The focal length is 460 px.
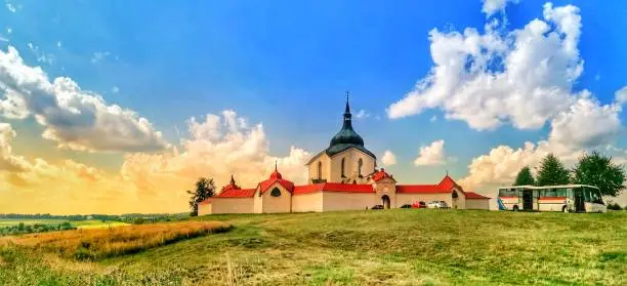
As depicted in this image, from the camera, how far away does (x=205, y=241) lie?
32188mm

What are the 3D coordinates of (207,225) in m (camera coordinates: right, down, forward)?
(-9.48, 7.32, 41.44)

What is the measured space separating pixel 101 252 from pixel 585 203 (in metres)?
45.8

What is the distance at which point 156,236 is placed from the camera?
33.8 metres

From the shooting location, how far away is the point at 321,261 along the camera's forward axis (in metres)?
21.6

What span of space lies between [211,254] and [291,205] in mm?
50988

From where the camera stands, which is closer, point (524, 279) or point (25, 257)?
point (524, 279)

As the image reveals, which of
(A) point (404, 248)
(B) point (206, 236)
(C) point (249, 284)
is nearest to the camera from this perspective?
(C) point (249, 284)

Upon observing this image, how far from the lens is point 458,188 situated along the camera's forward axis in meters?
70.8

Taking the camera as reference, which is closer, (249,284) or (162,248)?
(249,284)

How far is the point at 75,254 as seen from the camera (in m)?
28.2

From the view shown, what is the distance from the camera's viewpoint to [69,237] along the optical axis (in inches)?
1304

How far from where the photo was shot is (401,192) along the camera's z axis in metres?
70.6

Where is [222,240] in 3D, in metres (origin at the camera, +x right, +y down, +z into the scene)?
(-6.16, 6.61, 31.52)

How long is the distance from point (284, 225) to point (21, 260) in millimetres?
26249

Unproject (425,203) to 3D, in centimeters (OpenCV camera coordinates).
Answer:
(1628, 877, 6731)

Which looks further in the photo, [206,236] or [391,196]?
[391,196]

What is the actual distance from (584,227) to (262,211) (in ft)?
164

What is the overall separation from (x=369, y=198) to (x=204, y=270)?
52.3m

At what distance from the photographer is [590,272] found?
1952cm

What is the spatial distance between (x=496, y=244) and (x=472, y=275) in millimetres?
8362

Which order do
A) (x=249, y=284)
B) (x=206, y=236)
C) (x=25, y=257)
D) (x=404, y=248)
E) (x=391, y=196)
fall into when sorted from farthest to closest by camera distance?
(x=391, y=196), (x=206, y=236), (x=404, y=248), (x=25, y=257), (x=249, y=284)

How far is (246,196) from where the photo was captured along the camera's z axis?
79.6m
